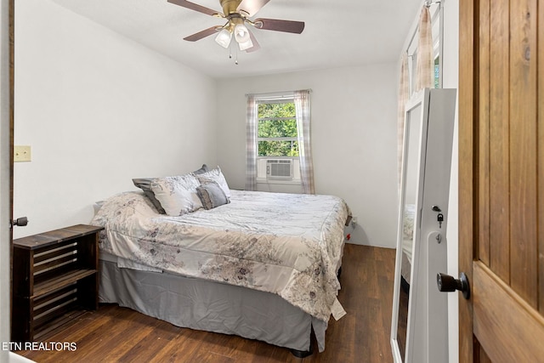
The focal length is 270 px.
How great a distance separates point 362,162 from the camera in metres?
4.02

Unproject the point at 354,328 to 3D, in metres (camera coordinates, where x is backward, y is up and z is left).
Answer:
(-2.07, -1.13, -0.63)

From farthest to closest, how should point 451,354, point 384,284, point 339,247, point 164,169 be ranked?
point 164,169 > point 384,284 > point 339,247 > point 451,354

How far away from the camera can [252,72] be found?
14.1 feet

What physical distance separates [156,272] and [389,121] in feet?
11.4

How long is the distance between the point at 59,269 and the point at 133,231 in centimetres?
68

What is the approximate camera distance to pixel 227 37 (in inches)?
91.0

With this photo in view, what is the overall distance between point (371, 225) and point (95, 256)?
3423 mm

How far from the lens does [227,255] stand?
1.97 meters

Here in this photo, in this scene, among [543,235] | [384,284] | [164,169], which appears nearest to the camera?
[543,235]

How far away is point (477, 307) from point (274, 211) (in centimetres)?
219

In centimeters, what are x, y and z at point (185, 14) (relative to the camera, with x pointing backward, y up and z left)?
(-252, 155, 80)

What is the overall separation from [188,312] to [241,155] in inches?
117

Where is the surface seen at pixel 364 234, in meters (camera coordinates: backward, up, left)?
(-4.05, -0.79, -1.38)

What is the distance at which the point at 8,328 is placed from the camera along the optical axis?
692mm

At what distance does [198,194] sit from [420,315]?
7.61 ft

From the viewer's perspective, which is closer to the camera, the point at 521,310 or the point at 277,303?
the point at 521,310

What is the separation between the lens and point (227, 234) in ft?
6.68

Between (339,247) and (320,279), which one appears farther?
(339,247)

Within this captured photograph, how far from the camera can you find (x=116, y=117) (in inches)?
114

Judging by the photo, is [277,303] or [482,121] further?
[277,303]

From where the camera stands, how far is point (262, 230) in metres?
2.05

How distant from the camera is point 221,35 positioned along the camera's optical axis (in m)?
2.28
